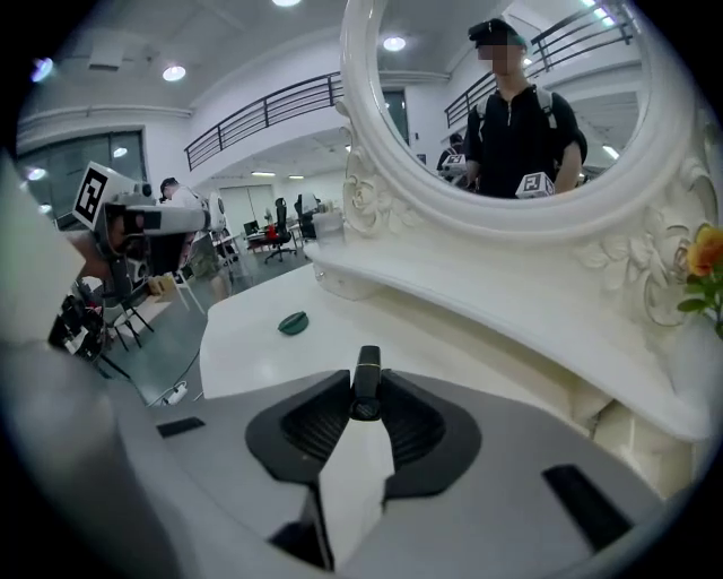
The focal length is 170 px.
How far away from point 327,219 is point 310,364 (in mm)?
281

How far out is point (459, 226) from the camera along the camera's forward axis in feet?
0.730

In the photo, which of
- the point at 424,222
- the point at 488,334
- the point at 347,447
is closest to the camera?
the point at 347,447

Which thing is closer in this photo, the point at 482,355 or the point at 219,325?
the point at 482,355

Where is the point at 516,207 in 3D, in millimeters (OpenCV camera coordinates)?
(180, -96, 153)

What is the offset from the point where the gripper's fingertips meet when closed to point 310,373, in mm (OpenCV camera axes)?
(-68, 62, 103)

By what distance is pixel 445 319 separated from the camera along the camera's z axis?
270 mm

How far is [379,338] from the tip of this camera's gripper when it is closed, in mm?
152

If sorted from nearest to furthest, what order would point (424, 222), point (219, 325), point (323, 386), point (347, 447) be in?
point (323, 386) < point (347, 447) < point (424, 222) < point (219, 325)

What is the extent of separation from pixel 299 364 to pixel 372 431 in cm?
13.3

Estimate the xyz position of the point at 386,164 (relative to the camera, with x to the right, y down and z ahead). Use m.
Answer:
(0.037, -0.216, 0.260)

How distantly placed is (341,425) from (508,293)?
8.45 inches

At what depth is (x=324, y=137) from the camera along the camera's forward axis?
2.832m

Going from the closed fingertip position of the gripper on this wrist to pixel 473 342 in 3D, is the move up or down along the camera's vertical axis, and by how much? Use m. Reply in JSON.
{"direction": "down", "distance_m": 0.026}

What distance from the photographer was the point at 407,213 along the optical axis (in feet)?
0.960

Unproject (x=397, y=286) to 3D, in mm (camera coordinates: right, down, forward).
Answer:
(41, -2, 219)

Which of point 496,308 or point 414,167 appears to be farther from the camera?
point 414,167

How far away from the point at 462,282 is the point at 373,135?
295 mm

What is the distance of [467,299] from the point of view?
16.8 cm

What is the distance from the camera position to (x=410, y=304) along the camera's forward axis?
1.037ft

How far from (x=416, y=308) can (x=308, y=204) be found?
328.4cm

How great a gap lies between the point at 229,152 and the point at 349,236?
199.50 inches

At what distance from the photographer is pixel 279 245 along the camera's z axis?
319.2 cm

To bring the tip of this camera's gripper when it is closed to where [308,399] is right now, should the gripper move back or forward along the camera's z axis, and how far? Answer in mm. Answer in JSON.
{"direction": "back", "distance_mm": 40}

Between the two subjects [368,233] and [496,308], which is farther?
[368,233]

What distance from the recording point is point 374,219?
35.1cm

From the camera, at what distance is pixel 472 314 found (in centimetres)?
15.4
